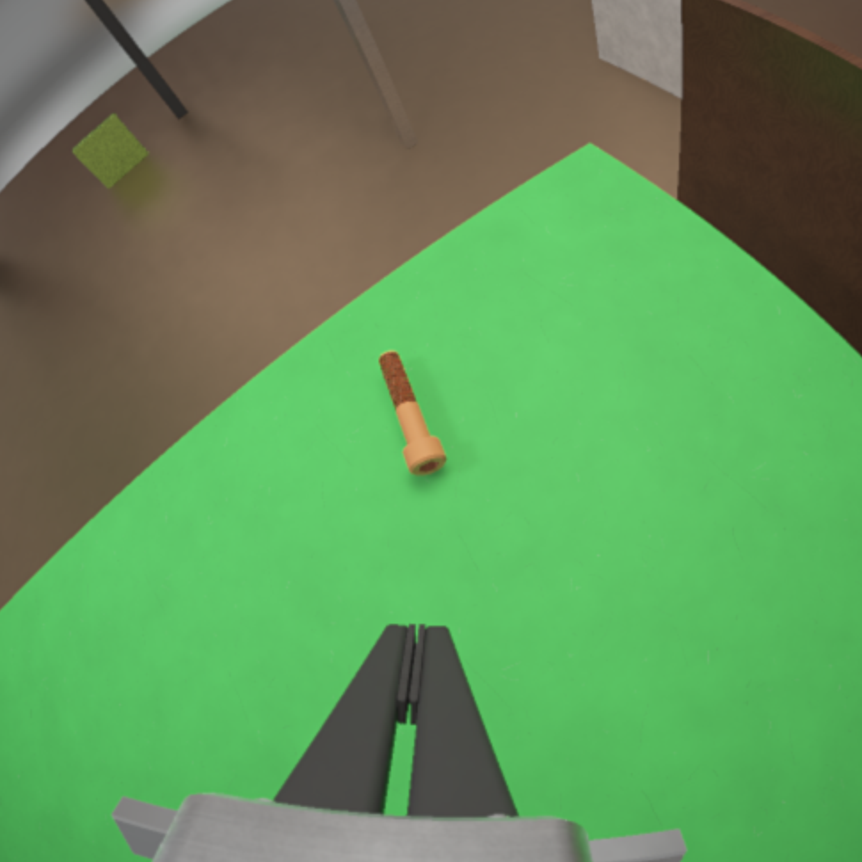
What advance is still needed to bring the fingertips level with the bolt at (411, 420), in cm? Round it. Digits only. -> 30
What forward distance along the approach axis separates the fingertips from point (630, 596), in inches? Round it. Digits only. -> 8
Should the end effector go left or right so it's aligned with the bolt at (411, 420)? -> left
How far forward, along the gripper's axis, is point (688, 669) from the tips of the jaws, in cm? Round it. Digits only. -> 16
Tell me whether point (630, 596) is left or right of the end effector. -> right
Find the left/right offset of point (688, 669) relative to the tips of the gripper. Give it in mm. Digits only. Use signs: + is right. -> +175
